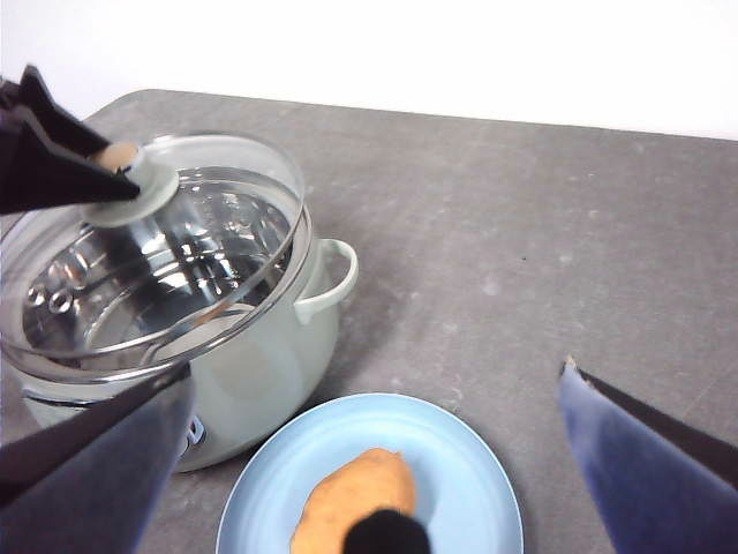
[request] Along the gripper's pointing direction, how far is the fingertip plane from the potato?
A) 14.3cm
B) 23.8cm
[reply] A
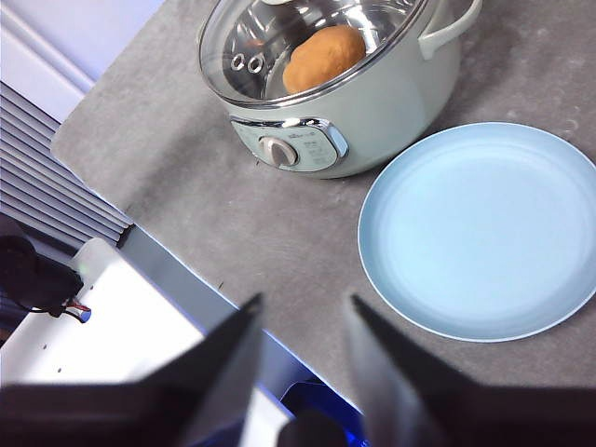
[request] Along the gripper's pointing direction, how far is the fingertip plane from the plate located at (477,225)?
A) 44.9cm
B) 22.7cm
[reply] B
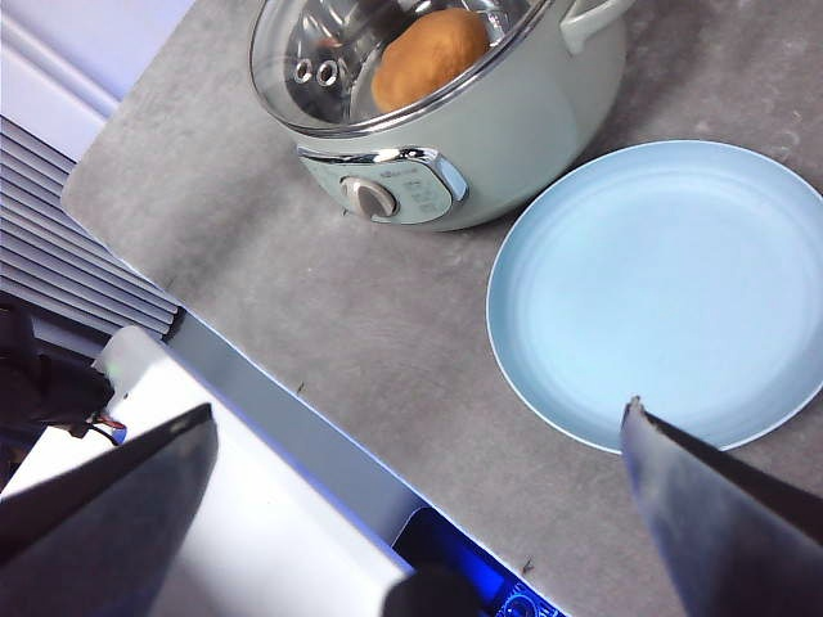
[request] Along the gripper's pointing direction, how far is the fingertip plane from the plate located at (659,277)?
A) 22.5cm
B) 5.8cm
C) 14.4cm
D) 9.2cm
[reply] A
